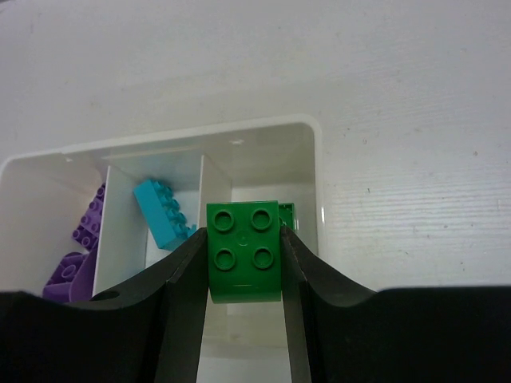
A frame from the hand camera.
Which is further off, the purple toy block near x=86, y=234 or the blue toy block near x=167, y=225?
The purple toy block
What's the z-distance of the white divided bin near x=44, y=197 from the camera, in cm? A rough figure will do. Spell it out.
Twenty-nine centimetres
